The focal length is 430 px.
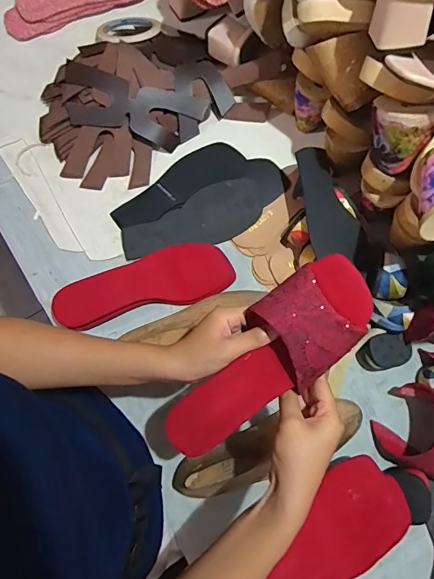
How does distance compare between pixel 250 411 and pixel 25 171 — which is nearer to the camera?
pixel 250 411

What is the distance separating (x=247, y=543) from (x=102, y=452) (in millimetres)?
163

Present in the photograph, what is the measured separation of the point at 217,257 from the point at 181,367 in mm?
216

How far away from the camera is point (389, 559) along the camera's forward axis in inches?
20.86

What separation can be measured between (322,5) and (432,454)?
1.720 feet

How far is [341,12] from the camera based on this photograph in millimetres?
457

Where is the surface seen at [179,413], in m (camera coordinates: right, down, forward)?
(-0.038, 0.124, 0.425)

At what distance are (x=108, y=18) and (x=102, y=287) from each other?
0.466 metres

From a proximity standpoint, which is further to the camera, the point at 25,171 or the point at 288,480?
the point at 25,171

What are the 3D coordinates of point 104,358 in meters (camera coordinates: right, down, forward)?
(-0.109, 0.067, 0.412)

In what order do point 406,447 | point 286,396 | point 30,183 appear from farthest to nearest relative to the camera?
point 30,183 > point 406,447 > point 286,396

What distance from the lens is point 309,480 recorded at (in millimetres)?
364

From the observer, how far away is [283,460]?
0.372 metres

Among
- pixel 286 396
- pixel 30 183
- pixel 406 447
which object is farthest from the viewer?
pixel 30 183

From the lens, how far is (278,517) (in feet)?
1.182

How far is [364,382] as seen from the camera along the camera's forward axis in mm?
588

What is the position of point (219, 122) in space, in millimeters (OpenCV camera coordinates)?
(4, -259, 660)

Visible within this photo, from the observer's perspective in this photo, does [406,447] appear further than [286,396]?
Yes

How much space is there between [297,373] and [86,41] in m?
0.610

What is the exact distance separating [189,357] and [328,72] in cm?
38.2

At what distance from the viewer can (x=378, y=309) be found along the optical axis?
22.00 inches

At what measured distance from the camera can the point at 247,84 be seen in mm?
651

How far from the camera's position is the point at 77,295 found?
1.853ft
